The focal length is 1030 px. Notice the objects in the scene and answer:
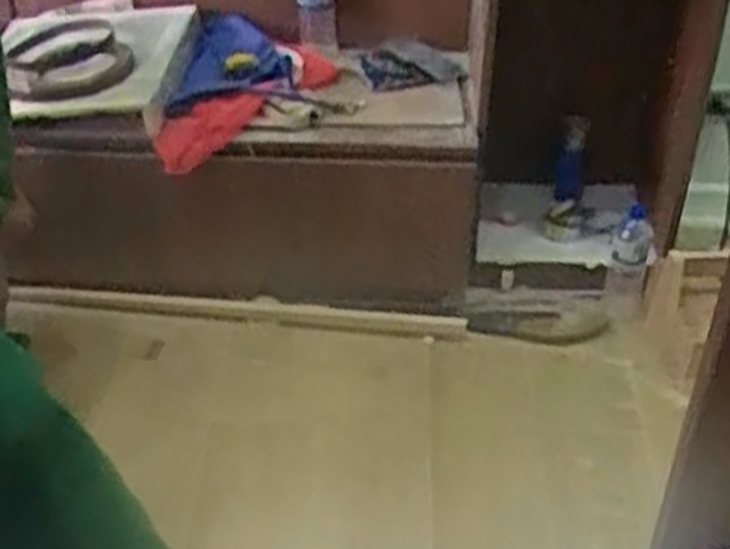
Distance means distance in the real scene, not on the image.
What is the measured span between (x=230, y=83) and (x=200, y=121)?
0.085 meters

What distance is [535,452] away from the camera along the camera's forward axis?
5.702 feet

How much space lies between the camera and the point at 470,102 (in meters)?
1.710

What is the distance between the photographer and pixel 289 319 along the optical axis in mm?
1859

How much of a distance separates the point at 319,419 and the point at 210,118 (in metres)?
0.557

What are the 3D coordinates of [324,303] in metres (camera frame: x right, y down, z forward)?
(-0.075, 0.053, 1.892)

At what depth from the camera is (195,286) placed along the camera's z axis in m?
1.828

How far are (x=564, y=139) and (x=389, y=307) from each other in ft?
1.675

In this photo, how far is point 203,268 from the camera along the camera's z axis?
1.808m

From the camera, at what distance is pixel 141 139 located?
6.017 ft

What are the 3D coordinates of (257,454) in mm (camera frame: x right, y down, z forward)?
(-176, 296, 1688)

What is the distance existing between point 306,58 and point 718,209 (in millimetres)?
864

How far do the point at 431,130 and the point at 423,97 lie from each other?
0.417 feet

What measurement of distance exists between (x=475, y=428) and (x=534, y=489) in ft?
0.515

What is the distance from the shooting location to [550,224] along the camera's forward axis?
6.480 feet

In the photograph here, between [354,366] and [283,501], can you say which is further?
[354,366]

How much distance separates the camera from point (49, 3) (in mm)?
1987

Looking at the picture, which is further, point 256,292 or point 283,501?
point 256,292

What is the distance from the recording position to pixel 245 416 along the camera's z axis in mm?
1729

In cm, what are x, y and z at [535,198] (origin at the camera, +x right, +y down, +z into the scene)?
(33.1, -14.7, 198.3)

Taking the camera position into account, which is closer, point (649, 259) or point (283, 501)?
point (283, 501)
